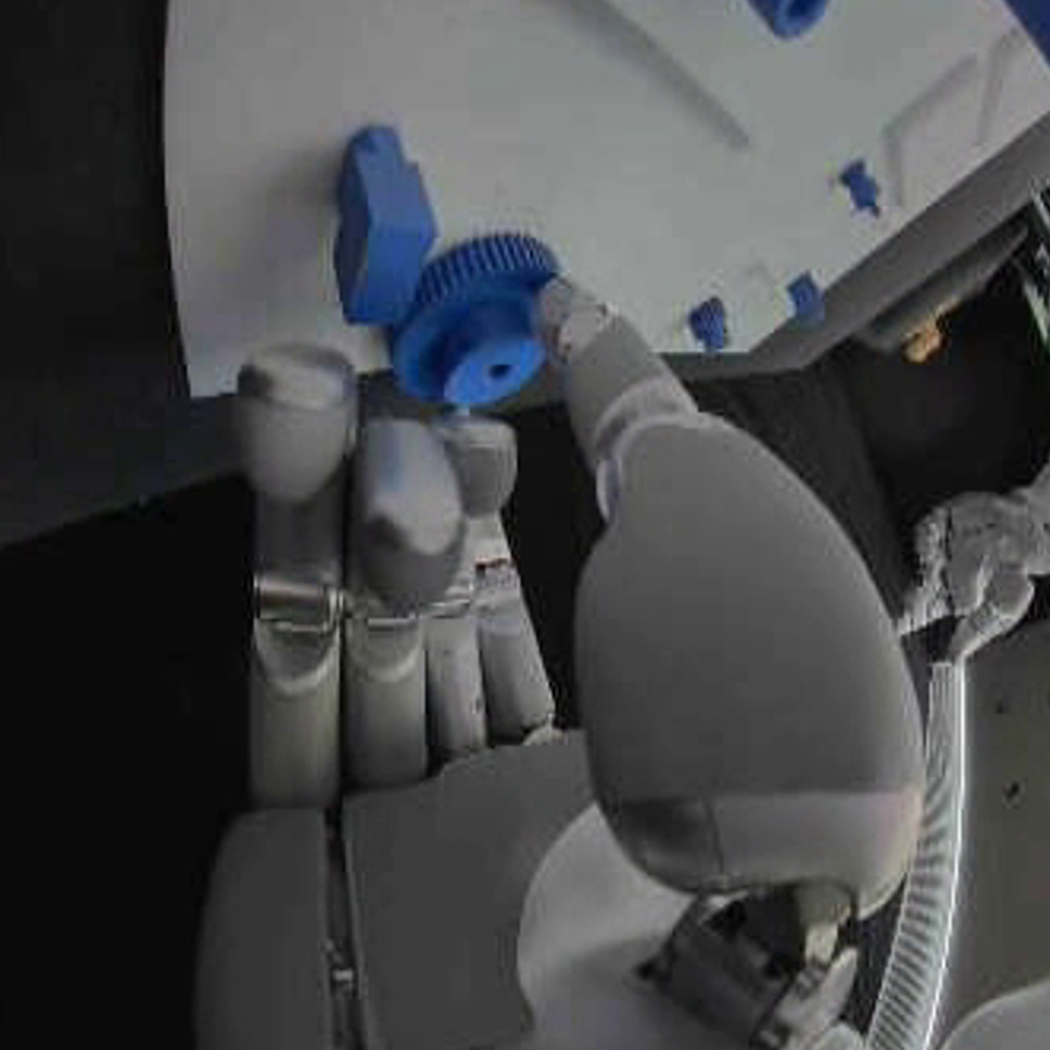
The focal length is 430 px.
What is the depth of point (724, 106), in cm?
9.1
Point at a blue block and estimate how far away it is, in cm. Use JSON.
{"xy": [388, 229], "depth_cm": 6.3}
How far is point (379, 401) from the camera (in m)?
0.17
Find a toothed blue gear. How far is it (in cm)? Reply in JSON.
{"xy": [467, 334], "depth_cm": 11.9}
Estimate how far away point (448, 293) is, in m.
0.11
